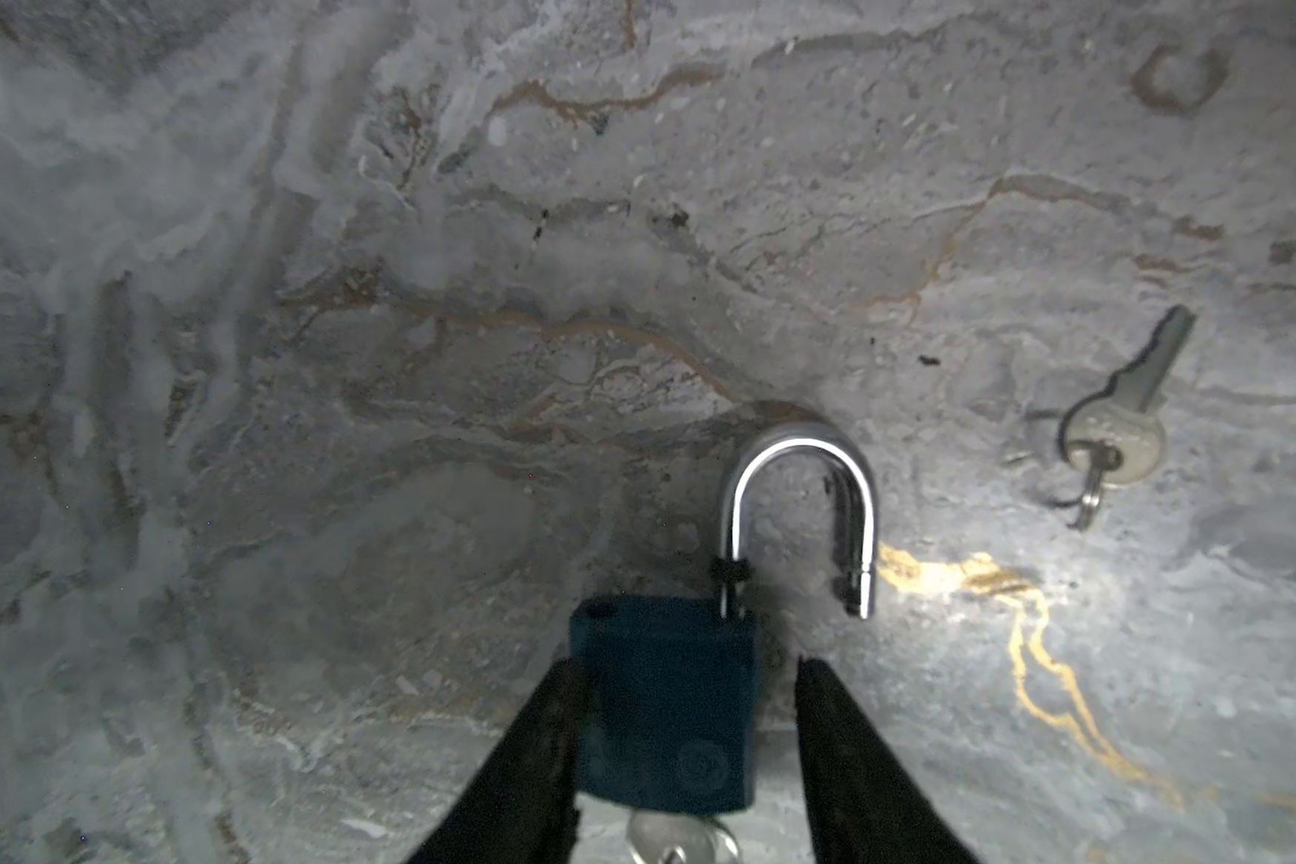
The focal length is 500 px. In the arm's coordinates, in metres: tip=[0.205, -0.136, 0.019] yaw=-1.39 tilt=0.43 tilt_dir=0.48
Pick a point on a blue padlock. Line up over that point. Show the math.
Blue padlock: at (666, 706)
Where the gripper would land: (688, 702)
Gap right in the image ~ -0.004 m
Gap up in the image ~ 0.000 m
Image right, in the arm's axes = (cos(yaw), sin(yaw)) = (cos(-1.39), sin(-1.39)) = (0.180, -0.984)
Image up, in the arm's axes = (-sin(yaw), cos(yaw)) = (0.984, 0.180)
Move = gap right * image right + gap up * image up = -0.004 * (0.180, -0.984) + 0.000 * (0.984, 0.180) = (-0.001, 0.004) m
Goal = tip + move = (0.205, -0.136) + (-0.001, 0.004) = (0.204, -0.132) m
Distance to move = sqrt((-0.001)**2 + 0.004**2) = 0.004 m
Lined up to begin with (within 0.02 m)? 0.004 < 0.02, so yes
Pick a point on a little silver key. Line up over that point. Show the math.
Little silver key: at (676, 841)
Where the gripper would land: (688, 702)
Gap right in the image ~ -0.005 m
Gap up in the image ~ -0.041 m
Image right, in the arm's axes = (cos(yaw), sin(yaw)) = (cos(-1.39), sin(-1.39)) = (0.180, -0.984)
Image up, in the arm's axes = (-sin(yaw), cos(yaw)) = (0.984, 0.180)
Move = gap right * image right + gap up * image up = -0.005 * (0.180, -0.984) + (-0.041) * (0.984, 0.180) = (-0.041, -0.002) m
Goal = tip + move = (0.205, -0.136) + (-0.041, -0.002) = (0.164, -0.138) m
Distance to move = sqrt((-0.041)**2 + (-0.002)**2) = 0.041 m
Lined up to begin with (within 0.02 m)? 0.041 >= 0.02, so no
